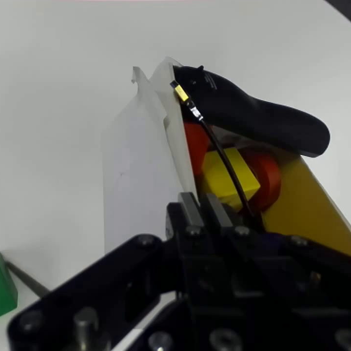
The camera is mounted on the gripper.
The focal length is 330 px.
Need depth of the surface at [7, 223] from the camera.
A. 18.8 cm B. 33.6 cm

B. 33.6 cm

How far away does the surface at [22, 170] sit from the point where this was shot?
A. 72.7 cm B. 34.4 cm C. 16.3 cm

B. 34.4 cm

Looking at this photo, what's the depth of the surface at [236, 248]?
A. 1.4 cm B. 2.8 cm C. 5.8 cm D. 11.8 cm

D. 11.8 cm

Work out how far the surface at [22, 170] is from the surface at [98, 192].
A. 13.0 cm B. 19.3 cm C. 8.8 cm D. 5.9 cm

C. 8.8 cm

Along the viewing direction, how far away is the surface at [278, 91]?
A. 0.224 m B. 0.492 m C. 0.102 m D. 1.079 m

B. 0.492 m

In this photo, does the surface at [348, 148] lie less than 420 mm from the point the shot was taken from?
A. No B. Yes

A. No

